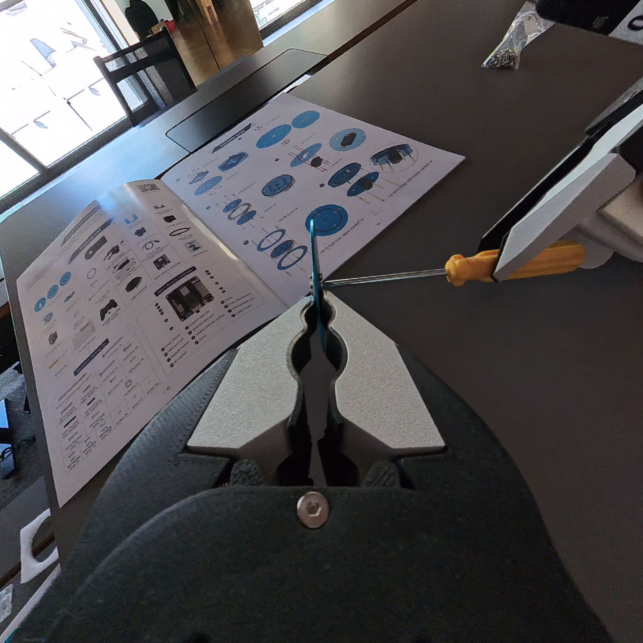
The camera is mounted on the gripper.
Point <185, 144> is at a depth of 14.8 in.
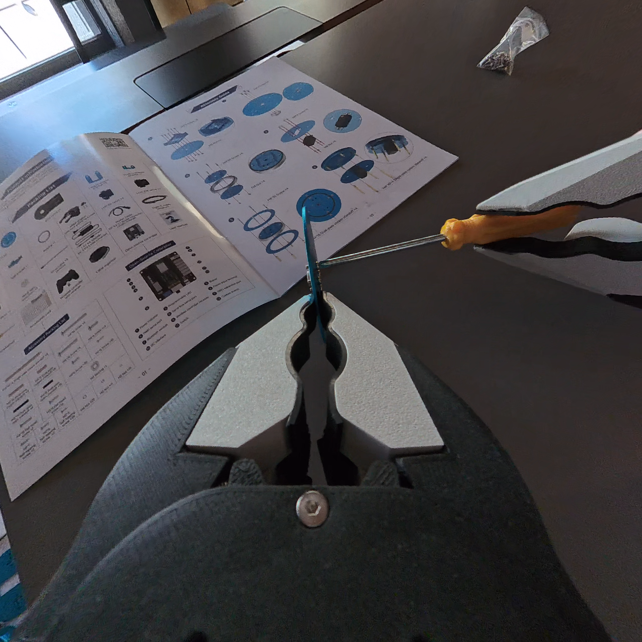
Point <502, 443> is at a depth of 6.1 in.
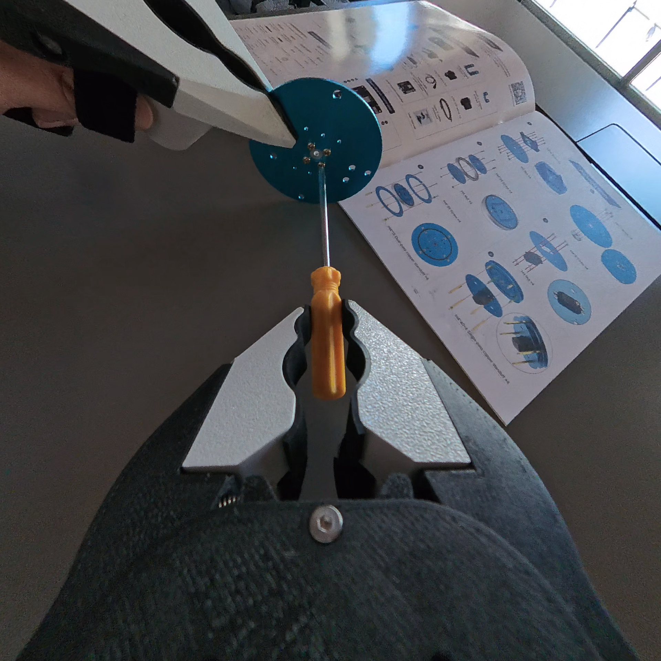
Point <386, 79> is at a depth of 9.8 in.
